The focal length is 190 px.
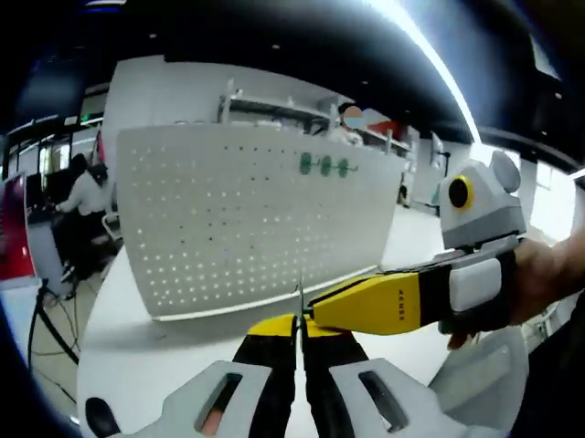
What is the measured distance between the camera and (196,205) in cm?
28.8

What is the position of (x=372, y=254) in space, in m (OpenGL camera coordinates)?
(0.250, -0.101, -0.594)

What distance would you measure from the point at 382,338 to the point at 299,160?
0.406 meters

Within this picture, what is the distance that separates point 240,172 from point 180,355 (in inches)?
13.74

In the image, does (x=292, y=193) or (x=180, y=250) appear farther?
(x=292, y=193)

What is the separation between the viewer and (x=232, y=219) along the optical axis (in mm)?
329

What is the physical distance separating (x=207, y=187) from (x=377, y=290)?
11.49 inches

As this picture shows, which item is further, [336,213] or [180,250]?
[336,213]

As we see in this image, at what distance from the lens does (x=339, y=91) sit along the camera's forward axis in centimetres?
305.7

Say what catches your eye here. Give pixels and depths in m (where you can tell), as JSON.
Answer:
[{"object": "white table", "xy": [146, 338], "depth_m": 0.248}, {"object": "white perforated mounting plate", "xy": [247, 219], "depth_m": 0.343}, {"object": "seated person", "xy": [84, 196]}]

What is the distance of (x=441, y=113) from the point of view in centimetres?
295.1

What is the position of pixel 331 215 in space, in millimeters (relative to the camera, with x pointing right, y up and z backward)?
(82, 17, -442)

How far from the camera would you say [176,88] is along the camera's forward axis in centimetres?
179.0

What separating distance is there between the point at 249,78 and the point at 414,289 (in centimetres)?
319.8

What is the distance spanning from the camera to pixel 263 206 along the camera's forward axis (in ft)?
1.154

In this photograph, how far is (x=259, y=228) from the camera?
36.1 cm

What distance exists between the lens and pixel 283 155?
1.110ft

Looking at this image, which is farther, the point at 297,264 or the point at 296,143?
the point at 297,264
